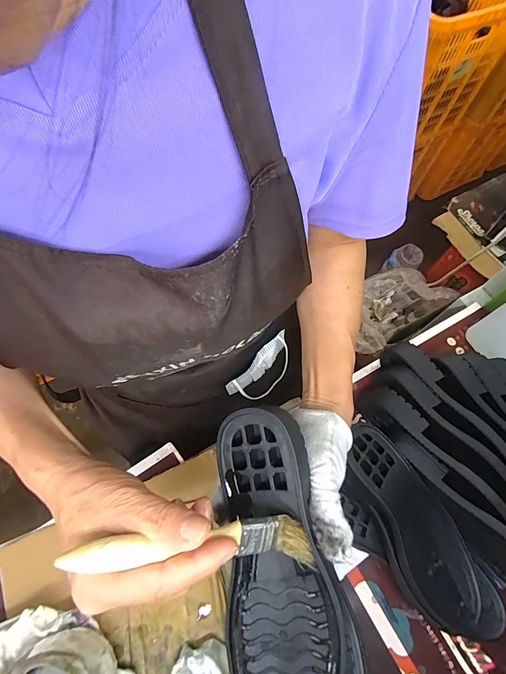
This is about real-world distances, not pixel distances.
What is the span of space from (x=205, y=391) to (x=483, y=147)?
71.98 inches

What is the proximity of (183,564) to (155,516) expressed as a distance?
0.03m

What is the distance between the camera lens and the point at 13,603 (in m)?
0.32

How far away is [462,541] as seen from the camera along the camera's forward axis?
1.150ft

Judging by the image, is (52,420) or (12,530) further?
(12,530)

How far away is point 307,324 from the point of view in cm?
35.2

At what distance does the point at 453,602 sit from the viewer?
32.8cm

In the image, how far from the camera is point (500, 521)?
12.32 inches

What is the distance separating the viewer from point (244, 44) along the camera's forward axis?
0.497ft

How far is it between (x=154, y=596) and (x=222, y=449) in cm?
9.2

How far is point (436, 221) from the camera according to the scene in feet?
3.55

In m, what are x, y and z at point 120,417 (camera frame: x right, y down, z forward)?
(-0.172, 0.104, 0.437)

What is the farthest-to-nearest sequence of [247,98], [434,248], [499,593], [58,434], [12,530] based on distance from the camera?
1. [434,248]
2. [12,530]
3. [499,593]
4. [58,434]
5. [247,98]

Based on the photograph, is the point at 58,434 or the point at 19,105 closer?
the point at 19,105

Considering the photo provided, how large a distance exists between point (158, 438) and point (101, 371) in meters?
0.22

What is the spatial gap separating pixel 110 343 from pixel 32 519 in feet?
3.84

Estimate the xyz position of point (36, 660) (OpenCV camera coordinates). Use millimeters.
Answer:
(-163, 243, 253)

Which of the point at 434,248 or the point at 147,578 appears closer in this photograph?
the point at 147,578

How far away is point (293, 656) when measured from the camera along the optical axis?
0.730 ft

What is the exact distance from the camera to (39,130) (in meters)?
0.15

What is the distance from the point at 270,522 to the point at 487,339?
1.278 ft

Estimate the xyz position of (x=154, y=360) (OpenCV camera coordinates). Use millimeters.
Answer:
(-68, 16, 231)

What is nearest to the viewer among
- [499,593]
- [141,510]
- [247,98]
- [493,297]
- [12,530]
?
[247,98]
